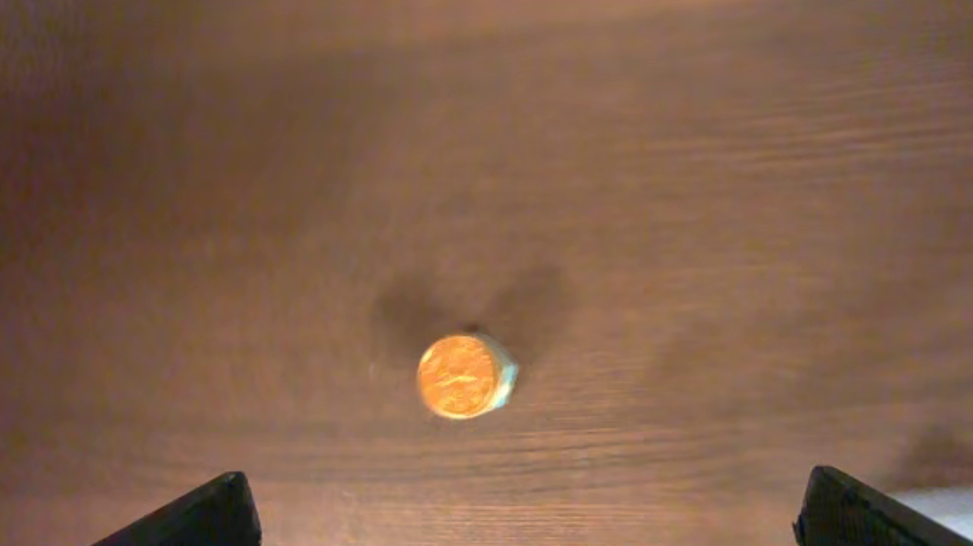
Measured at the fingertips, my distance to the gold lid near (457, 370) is 17.4 centimeters.
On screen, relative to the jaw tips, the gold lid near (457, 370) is higher.
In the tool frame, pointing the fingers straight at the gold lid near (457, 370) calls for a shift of 3.6 centimeters to the left and 7.4 centimeters down.
